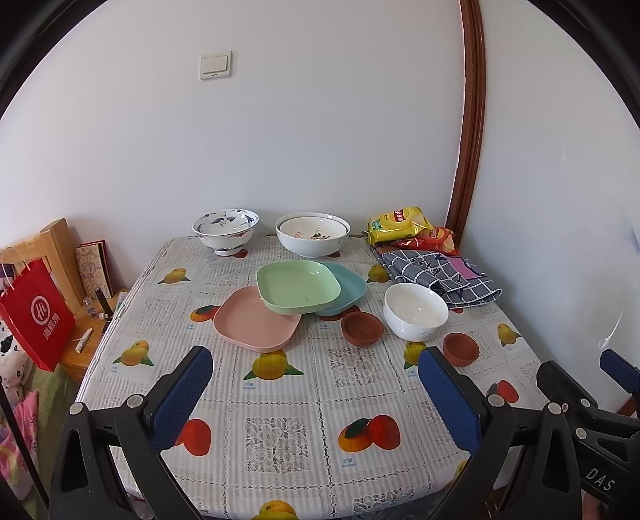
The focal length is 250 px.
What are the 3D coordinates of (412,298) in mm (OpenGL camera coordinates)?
(187, -38, -452)

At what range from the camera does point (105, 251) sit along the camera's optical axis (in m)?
0.655

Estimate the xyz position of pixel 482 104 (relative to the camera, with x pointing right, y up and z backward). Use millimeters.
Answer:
(550, 578, -517)

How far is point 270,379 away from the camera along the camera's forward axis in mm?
336

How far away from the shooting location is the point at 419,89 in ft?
1.796

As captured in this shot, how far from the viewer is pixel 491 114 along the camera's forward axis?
512mm

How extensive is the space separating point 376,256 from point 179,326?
509mm

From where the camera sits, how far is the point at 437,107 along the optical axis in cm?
58.4

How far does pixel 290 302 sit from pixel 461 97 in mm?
864

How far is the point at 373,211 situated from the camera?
76.6 centimetres

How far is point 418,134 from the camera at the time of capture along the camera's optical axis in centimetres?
63.8

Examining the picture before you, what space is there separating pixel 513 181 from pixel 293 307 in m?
0.712

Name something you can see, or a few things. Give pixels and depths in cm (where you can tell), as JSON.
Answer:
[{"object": "yellow snack bag", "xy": [396, 229], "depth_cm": 64.8}, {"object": "large white bowl", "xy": [313, 234]}, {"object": "small brown bowl", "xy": [361, 329], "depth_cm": 41.5}, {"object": "red paper bag", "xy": [39, 315]}, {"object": "wooden chair", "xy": [55, 247]}, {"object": "light switch", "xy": [215, 65]}]

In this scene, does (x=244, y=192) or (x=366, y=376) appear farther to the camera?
(x=244, y=192)

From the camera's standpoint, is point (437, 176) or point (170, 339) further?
point (437, 176)

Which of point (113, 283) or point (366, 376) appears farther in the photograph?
point (113, 283)

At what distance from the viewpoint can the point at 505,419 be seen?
0.052 metres

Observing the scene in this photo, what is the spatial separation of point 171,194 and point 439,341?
804 millimetres
